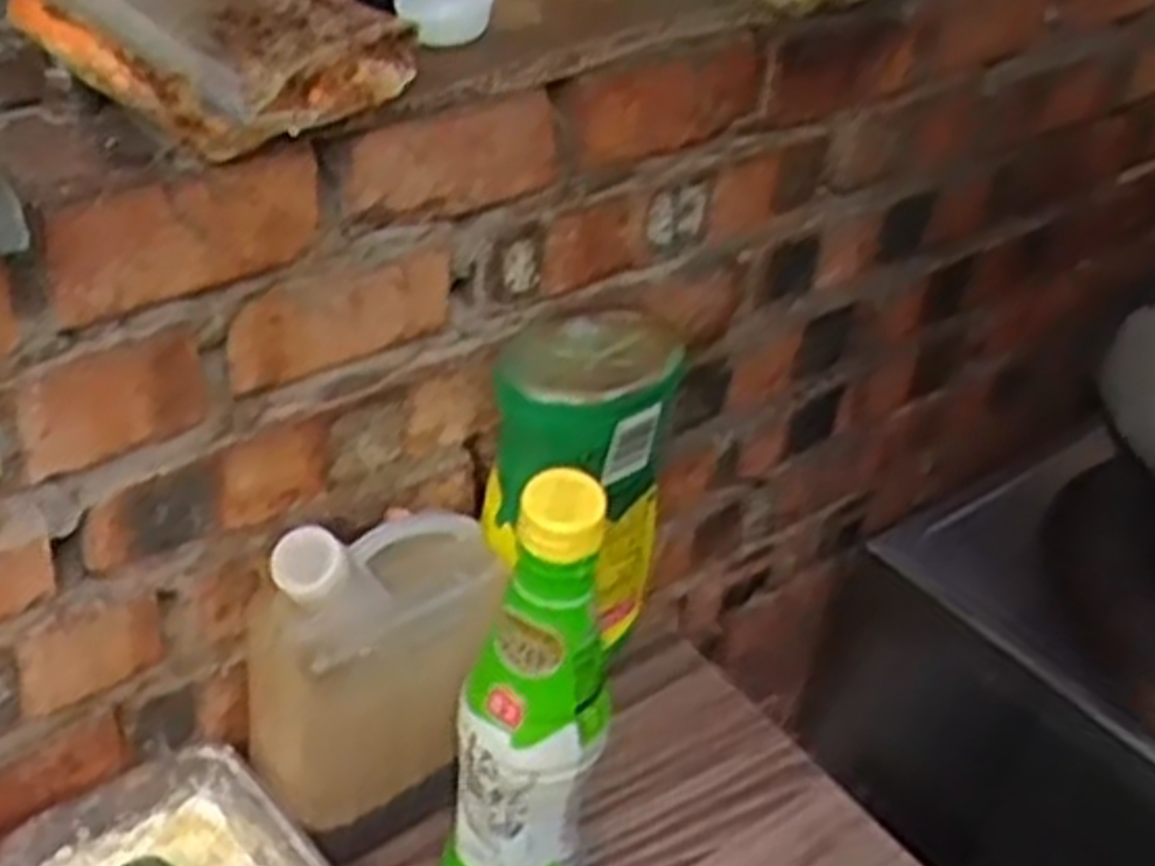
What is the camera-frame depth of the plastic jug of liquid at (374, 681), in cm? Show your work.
Edge pixels: (421, 510), (329, 847)
Physical size across the view ≈ 16.2 cm
Size in pixels = √((421 − 329)² + (847 − 510)²) = 349 px
Focal length ≈ 1400 px
Depth = focal length × physical size ÷ size in pixels = 1400 × 16.2 ÷ 349 = 65.0 cm
